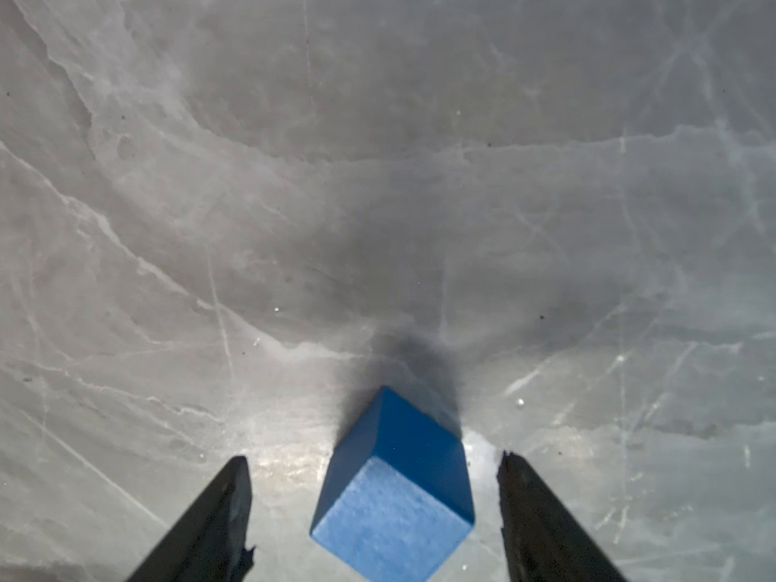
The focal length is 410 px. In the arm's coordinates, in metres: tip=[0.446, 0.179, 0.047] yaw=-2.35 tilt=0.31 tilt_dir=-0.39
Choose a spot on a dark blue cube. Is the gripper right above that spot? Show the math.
Dark blue cube: at (396, 514)
Where the gripper would land: (372, 469)
Gap right in the image: about 0.005 m
Gap up in the image: about -0.011 m
Image right, in the arm's axes = (cos(yaw), sin(yaw)) = (cos(-2.35), sin(-2.35)) = (-0.703, -0.711)
Image up, in the arm's axes = (-sin(yaw), cos(yaw)) = (0.711, -0.703)
Move = gap right * image right + gap up * image up = 0.005 * (-0.703, -0.711) + (-0.011) * (0.711, -0.703) = (-0.011, 0.004) m
Goal = tip + move = (0.446, 0.179) + (-0.011, 0.004) = (0.435, 0.183) m
Distance to move = sqrt((-0.011)^2 + 0.004^2) = 0.012 m
Lined up (within 0.02 m)? 0.012 < 0.02, so yes
